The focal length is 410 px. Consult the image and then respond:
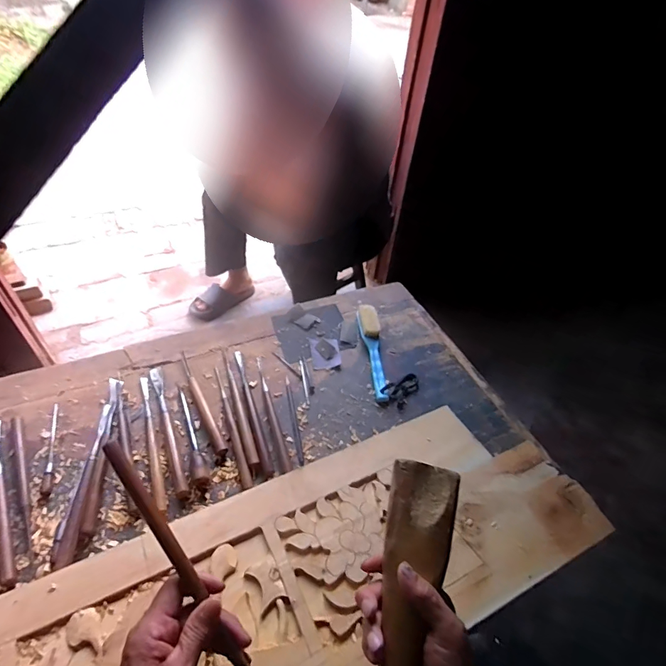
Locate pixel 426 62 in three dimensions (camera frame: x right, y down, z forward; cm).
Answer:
(26.4, -76.6, 121.4)

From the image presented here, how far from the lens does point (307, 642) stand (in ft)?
1.42

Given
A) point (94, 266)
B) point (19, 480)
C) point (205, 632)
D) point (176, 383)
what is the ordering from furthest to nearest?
point (94, 266) > point (176, 383) > point (19, 480) > point (205, 632)

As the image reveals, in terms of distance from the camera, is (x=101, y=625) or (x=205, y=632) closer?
(x=205, y=632)

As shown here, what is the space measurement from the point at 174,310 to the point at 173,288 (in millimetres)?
157

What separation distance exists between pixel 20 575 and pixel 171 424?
0.26 meters

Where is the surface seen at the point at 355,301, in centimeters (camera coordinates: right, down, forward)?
(4.7, -6.8, 90.6)

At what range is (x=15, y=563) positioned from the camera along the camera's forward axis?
0.50 m

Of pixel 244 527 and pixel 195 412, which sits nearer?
pixel 244 527

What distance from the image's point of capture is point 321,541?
507 mm

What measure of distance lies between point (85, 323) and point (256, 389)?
1111 millimetres

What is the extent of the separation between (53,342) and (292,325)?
1080 millimetres

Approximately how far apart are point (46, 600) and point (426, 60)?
56.62 inches

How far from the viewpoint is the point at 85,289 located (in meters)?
1.65

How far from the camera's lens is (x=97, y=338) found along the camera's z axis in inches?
57.60

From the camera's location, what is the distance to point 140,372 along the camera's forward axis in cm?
72.8

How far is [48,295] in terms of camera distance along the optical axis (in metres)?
1.56

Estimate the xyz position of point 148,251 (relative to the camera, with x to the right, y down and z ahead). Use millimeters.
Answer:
(-824, -358, 1837)

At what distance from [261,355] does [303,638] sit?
0.46m

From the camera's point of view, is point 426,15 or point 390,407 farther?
point 426,15

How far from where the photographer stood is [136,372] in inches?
28.66

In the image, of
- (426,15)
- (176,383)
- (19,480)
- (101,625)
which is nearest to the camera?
(101,625)

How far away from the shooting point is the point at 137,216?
2030mm
